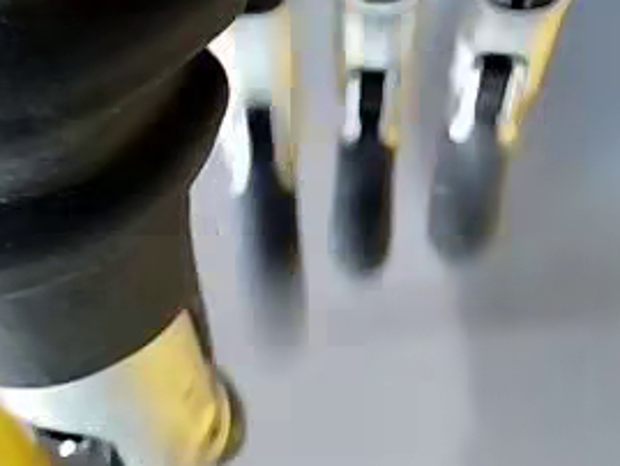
distance the point at [512, 111] and the point at [51, 296]
I need it in cm. Roughly is fine. Don't use digits. -> twelve centimetres
In terms of distance to the camera, which is greater: the point at [10, 268] or the point at [512, 111]? -> the point at [512, 111]
The point at [132, 211] — depth in cm? Roughly is fine. Don't use digits. -> seven centimetres
what is distance of the point at [51, 296] to the camera
I need it in cm. Roughly is fine. Don't use digits. -> seven centimetres
